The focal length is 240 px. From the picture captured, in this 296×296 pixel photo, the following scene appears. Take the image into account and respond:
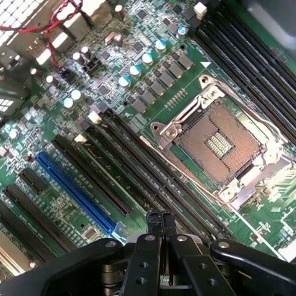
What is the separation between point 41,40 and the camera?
0.620ft

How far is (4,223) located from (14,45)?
5.70 inches

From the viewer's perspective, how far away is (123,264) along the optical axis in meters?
0.10

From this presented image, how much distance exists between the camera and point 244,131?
20.2 centimetres

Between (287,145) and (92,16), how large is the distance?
0.18 m

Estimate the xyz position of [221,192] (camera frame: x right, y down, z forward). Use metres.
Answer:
(0.061, 0.037, 0.203)

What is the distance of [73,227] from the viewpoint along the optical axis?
21.3 centimetres

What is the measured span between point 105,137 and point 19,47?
94 millimetres

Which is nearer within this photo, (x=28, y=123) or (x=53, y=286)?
(x=53, y=286)

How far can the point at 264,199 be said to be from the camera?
20.6 cm

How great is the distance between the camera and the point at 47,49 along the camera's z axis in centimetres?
19.0

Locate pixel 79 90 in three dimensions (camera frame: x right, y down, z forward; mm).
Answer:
(-56, -47, 198)

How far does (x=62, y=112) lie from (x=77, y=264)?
0.491 feet

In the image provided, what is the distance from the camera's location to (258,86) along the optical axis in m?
0.20

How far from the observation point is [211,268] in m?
0.08

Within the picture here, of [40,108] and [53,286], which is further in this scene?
[40,108]

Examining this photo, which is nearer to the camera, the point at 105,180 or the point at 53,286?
the point at 53,286
